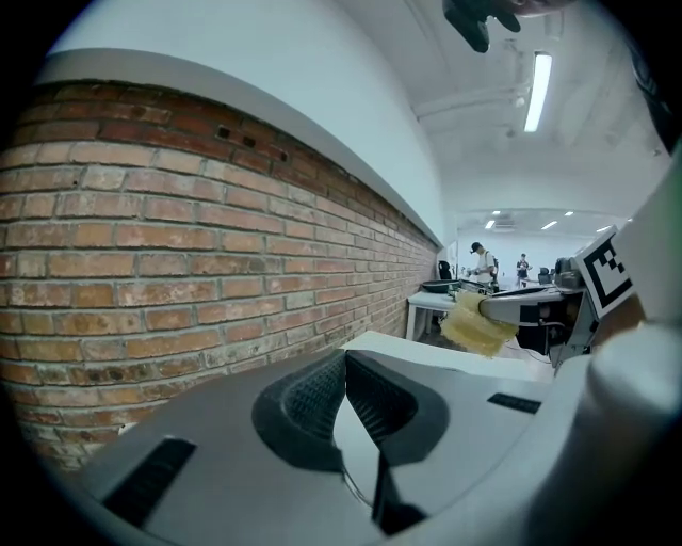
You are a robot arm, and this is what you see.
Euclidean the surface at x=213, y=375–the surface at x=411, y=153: 65.6 inches.
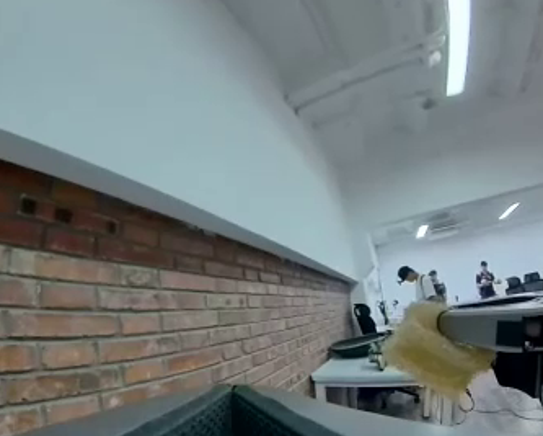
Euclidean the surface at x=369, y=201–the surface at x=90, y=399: 143.8 inches.
